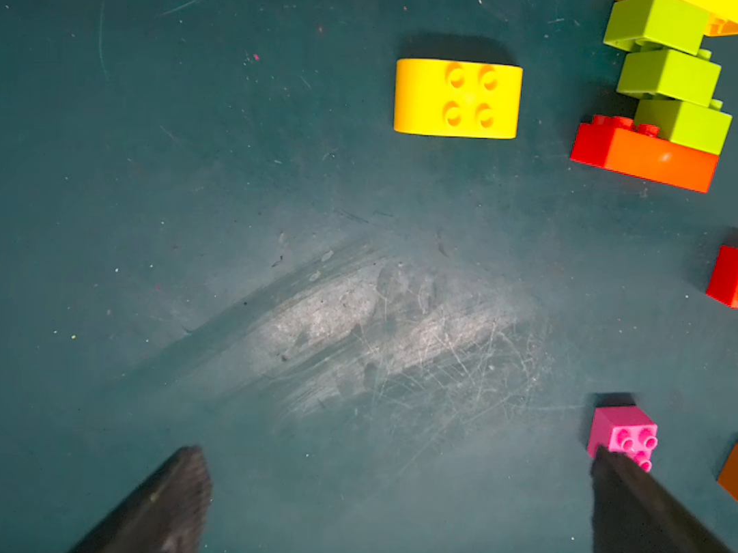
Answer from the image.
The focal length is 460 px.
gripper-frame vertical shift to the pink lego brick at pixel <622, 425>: Down 15 centimetres.
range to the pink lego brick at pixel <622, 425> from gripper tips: 24 centimetres.
